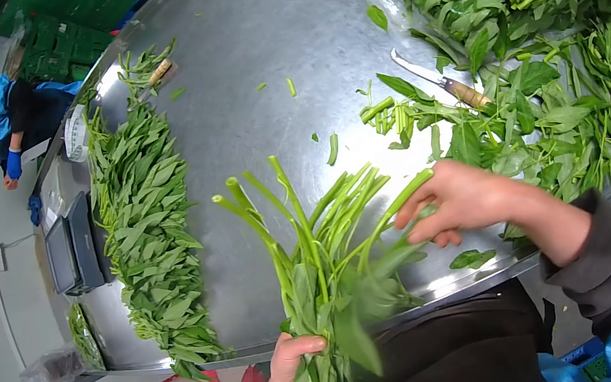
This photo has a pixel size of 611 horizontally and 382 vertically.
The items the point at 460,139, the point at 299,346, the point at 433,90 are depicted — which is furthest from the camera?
the point at 433,90

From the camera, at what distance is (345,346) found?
11.34 inches

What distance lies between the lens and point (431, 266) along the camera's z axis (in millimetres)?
445

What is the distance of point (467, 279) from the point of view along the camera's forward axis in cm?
41.4

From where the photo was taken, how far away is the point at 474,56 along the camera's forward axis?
353mm

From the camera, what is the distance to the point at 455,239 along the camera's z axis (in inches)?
10.35

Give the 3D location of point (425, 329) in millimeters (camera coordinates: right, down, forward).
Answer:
(159, 194, 349)

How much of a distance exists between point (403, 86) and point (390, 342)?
404 millimetres

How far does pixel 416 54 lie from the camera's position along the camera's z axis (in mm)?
460

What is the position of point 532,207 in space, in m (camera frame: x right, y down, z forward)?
(0.190, 0.014, 0.194)

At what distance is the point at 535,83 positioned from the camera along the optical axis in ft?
1.18

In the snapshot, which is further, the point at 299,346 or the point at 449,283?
the point at 449,283

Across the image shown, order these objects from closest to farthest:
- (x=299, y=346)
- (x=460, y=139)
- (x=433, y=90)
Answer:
(x=299, y=346), (x=460, y=139), (x=433, y=90)

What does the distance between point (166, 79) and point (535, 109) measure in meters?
0.86

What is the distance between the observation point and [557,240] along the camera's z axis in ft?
0.60

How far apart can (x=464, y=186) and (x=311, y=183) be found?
32.1cm

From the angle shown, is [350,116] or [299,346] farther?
[350,116]

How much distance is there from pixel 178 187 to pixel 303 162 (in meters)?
0.33

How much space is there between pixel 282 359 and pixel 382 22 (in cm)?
57.6

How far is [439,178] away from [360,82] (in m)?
0.30

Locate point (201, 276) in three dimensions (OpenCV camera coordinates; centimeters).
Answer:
(-24.6, 19.2, 62.7)

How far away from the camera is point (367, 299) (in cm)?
28.7
